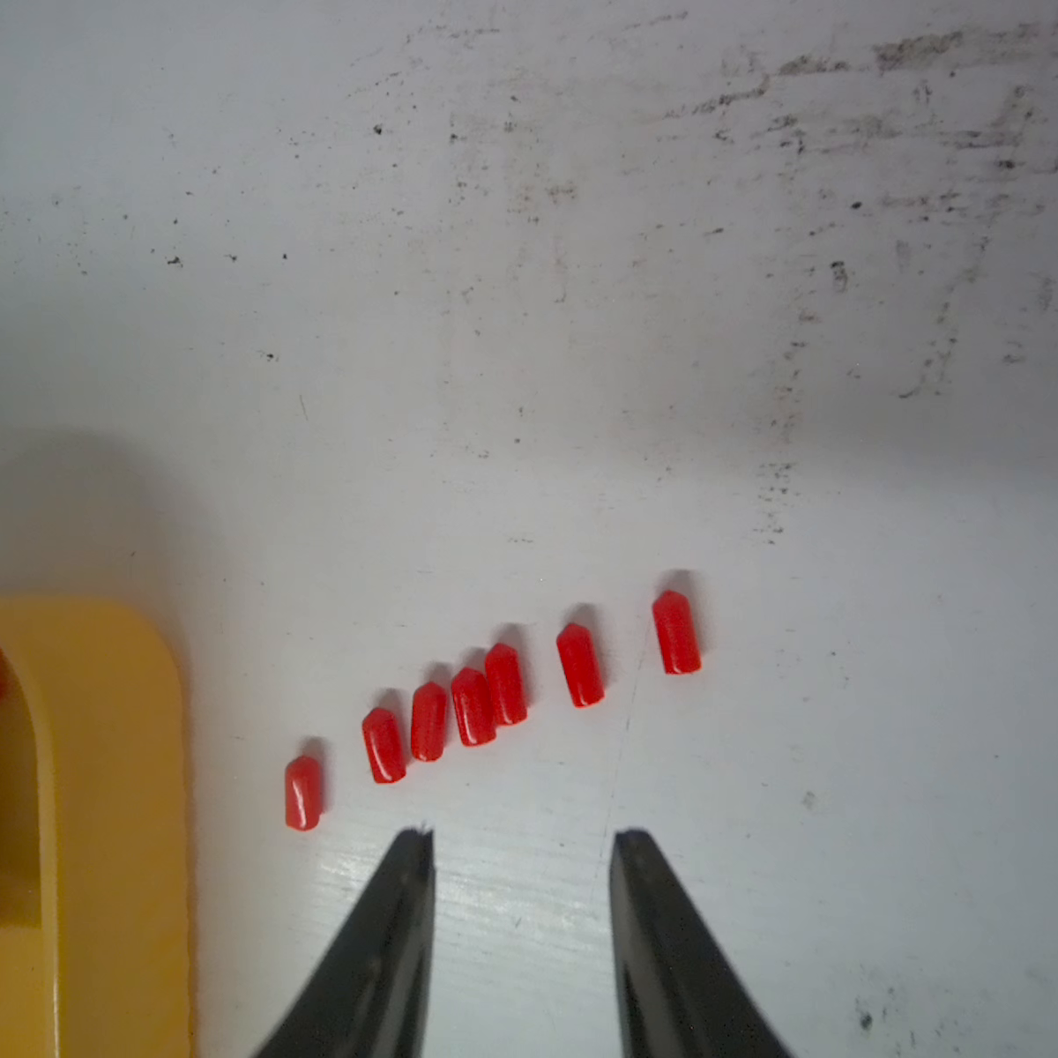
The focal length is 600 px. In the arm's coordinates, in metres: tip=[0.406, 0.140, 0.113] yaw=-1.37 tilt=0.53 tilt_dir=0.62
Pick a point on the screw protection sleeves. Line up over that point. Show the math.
Screw protection sleeves: at (579, 666)
Spot straight below the gripper: (584, 698)
Offset right in the image ≈ -0.001 m
Offset up in the image ≈ 0.009 m
Image right, in the arm's axes = (cos(yaw), sin(yaw)) = (cos(-1.37), sin(-1.37)) = (0.199, -0.980)
Image up, in the arm's axes = (-sin(yaw), cos(yaw)) = (0.980, 0.199)
Move = offset right × image right + offset up × image up = -0.001 × (0.199, -0.980) + 0.009 × (0.980, 0.199) = (0.009, 0.003) m
New position = tip + move = (0.406, 0.140) + (0.009, 0.003) = (0.415, 0.143) m
Distance to move = √(0.009² + 0.003²) = 0.009 m
Lined up already (within 0.02 m)? 0.009 < 0.02, so yes
